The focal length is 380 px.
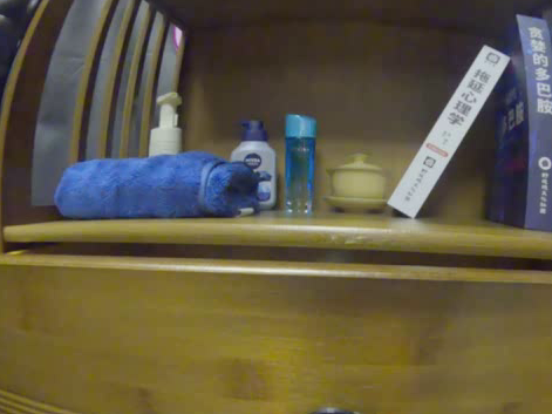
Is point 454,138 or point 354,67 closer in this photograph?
point 454,138

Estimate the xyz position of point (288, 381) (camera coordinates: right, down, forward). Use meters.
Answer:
(0.003, 0.073, 0.128)

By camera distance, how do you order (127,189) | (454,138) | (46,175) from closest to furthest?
(127,189), (454,138), (46,175)

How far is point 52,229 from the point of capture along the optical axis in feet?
0.87

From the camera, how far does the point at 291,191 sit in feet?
1.62

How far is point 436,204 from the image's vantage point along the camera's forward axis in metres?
0.51

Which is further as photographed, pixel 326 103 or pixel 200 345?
pixel 326 103

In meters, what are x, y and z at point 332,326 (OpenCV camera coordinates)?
(0.019, 0.047, 0.126)

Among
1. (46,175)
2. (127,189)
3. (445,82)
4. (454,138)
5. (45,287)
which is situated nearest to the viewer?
(45,287)

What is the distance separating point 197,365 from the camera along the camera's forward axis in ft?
0.44

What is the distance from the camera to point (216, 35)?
602 mm

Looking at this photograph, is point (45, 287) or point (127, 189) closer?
point (45, 287)

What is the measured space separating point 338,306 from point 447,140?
30.7 cm

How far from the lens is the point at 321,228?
0.733ft

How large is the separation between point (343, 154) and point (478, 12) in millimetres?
339

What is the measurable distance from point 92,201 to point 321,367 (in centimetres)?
26.8

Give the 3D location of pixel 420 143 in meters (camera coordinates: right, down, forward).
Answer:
(0.206, -0.115, 0.536)

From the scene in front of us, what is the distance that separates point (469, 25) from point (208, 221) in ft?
1.78

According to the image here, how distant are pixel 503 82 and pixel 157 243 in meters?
0.41

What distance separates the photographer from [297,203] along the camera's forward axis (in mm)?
491

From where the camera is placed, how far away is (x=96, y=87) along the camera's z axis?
1.360 ft

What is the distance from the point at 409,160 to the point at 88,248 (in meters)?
0.45

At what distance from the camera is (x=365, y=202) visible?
0.45 m
